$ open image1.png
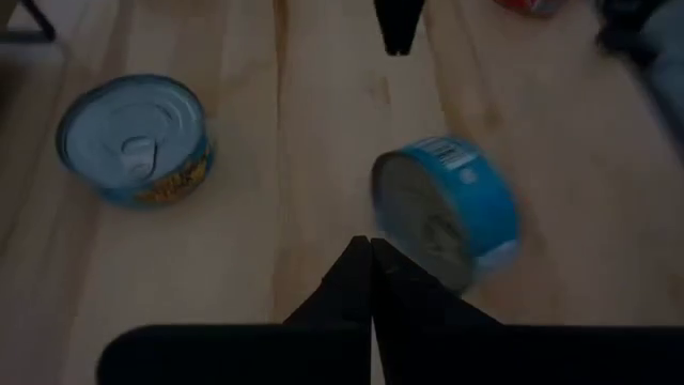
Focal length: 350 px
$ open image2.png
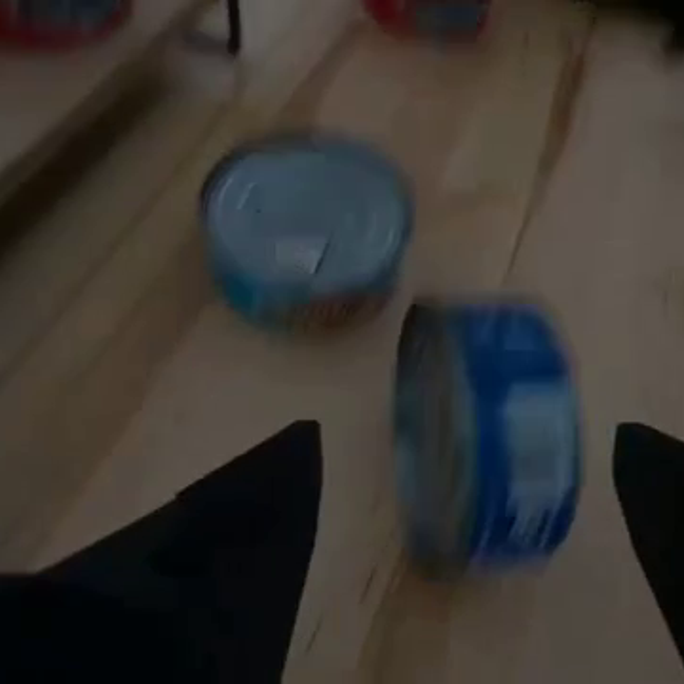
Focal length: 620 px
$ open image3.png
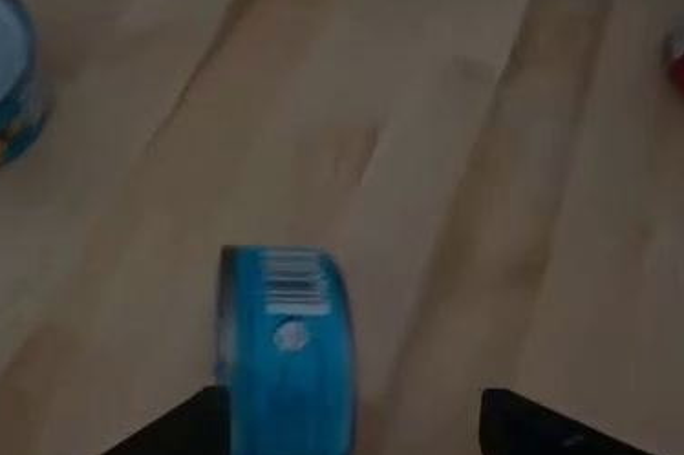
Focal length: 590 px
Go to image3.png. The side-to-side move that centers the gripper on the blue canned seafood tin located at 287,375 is 16mm to the left.
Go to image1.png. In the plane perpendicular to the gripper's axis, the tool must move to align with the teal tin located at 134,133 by 140mm to the left and 19mm up.
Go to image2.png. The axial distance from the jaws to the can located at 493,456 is 40mm.
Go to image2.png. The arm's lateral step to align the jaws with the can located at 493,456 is 8mm to the right.
